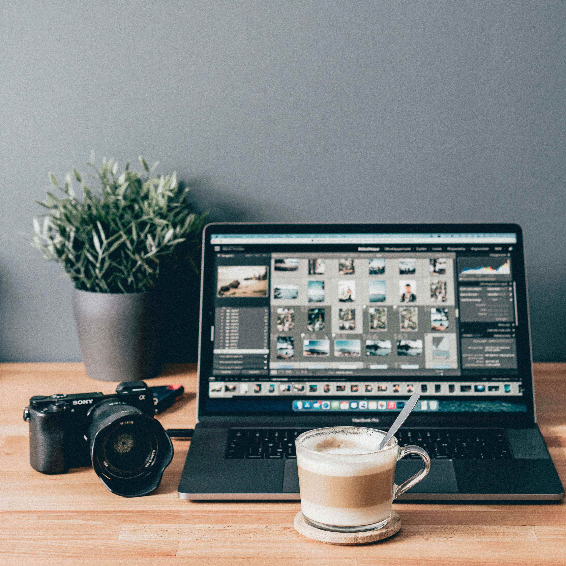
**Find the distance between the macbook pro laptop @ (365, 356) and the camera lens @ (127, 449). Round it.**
0.28 meters

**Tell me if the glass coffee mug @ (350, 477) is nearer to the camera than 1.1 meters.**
yes

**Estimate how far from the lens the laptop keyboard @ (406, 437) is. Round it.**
0.81 meters

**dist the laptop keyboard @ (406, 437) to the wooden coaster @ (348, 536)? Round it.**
0.17 meters

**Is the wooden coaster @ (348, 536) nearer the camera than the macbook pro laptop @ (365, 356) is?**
yes

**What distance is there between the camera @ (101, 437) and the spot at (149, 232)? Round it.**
0.34 meters

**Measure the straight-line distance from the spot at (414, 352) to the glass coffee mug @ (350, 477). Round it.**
0.25 meters

